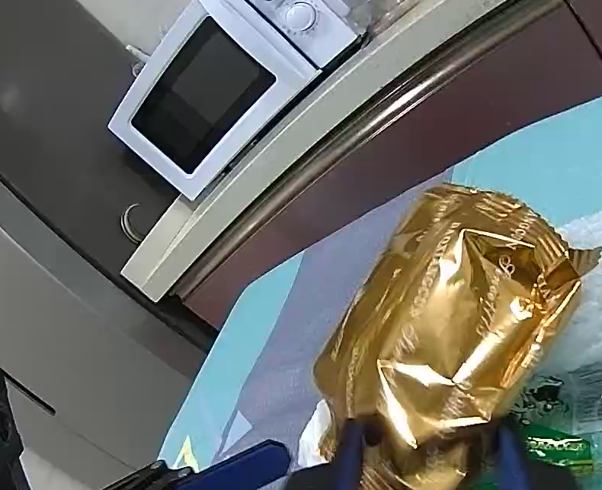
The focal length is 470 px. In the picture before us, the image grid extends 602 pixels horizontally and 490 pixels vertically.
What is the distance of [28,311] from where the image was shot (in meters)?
0.769

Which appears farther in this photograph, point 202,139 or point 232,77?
point 202,139

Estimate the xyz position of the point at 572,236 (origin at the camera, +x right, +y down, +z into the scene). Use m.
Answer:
(0.090, -0.005, 0.138)

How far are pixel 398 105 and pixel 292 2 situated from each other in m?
0.296

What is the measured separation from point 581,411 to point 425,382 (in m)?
0.051

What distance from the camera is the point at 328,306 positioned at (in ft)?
1.024

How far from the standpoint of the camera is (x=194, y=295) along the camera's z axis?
777mm

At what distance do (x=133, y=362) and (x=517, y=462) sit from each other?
79.2 cm

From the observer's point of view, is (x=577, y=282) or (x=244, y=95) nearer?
(x=577, y=282)

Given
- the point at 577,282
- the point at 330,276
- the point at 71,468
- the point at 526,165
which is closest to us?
the point at 577,282

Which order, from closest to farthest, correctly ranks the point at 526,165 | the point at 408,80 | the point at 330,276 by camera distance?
the point at 526,165, the point at 330,276, the point at 408,80

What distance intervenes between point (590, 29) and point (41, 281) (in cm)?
84.8

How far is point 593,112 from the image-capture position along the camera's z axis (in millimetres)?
208

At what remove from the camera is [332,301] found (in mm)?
313

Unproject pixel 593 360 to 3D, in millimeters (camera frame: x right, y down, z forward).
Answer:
(76, 29, 103)

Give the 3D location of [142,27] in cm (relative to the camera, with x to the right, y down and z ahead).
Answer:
(-44.2, -56.8, 109.0)

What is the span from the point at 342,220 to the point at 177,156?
419 mm

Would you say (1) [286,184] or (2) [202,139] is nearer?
(1) [286,184]

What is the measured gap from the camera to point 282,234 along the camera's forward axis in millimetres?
655

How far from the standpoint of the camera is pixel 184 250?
28.51 inches

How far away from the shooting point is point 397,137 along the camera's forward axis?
0.533 metres

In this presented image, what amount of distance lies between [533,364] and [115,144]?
0.988 meters

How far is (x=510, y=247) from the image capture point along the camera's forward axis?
4.48 inches
